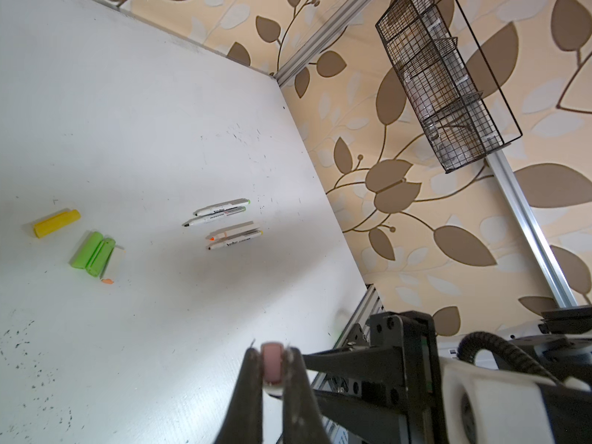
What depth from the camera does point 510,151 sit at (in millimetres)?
628

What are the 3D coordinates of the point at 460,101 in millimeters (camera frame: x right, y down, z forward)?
(372, -259, 604)

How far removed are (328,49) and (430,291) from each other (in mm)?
762

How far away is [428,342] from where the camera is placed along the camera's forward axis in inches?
6.73

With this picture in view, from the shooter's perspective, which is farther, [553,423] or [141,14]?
[141,14]

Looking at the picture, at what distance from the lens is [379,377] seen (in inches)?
6.10

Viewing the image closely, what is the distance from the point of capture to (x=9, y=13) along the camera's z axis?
26.9 cm

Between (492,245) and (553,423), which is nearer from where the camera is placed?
(553,423)

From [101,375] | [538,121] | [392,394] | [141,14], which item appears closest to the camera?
[392,394]

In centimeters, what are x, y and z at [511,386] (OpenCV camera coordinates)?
(7.4, 5.3, 9.4)

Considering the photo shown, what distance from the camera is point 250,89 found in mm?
661

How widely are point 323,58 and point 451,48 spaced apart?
35.0cm

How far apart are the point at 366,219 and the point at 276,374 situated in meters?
0.779

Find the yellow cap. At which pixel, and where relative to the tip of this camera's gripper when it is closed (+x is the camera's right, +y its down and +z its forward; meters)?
(56, 223), offset (-0.240, -0.050, 0.141)

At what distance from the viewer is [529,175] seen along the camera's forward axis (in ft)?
2.041

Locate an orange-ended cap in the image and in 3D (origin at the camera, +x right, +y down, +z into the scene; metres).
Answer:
(113, 262), at (-0.214, 0.044, 0.270)

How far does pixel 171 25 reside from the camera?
19.87 inches

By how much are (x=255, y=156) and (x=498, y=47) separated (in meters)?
0.596

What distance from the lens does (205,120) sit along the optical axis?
1.574 ft
